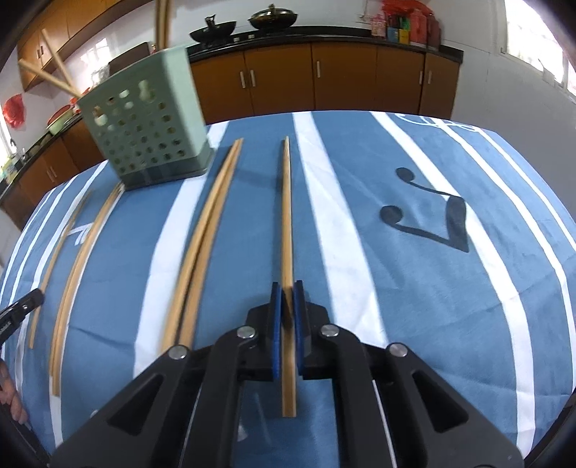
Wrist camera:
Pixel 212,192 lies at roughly 19.0 centimetres from the camera.
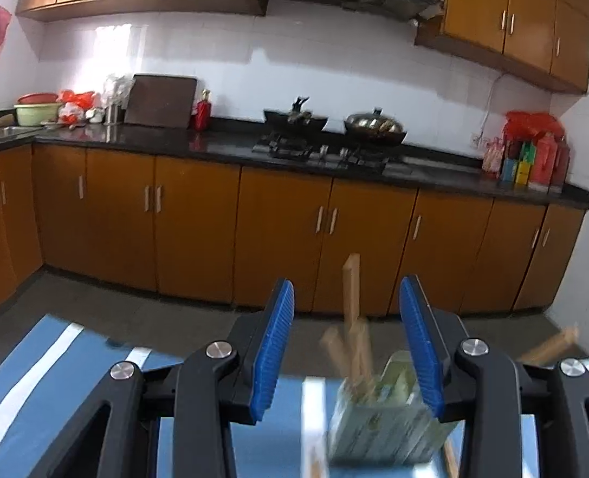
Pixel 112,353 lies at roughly 43.4 centimetres from the camera.
